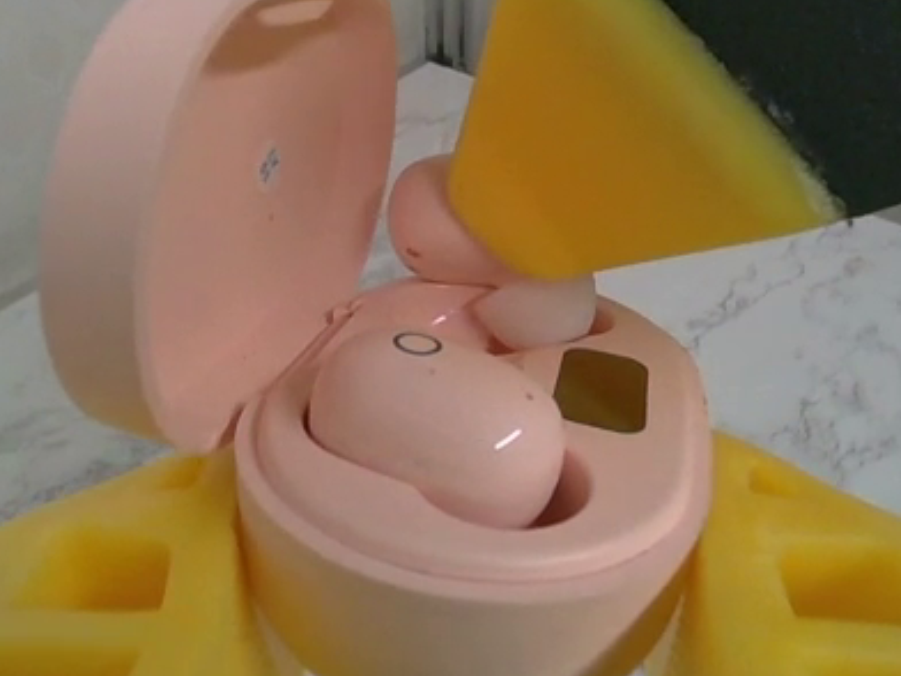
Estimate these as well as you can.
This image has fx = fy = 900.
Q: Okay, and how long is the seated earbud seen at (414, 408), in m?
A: It comes to about 0.021 m.
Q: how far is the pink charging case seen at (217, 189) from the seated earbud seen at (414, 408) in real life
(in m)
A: Best guess: 0.028 m.
